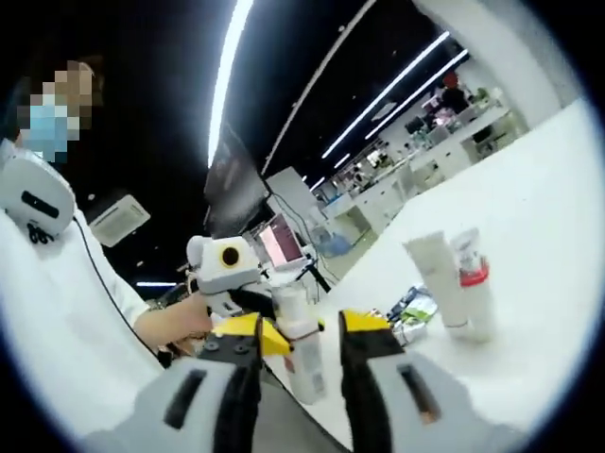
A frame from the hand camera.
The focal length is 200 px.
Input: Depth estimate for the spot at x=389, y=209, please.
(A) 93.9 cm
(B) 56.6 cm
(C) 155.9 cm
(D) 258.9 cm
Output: (D)
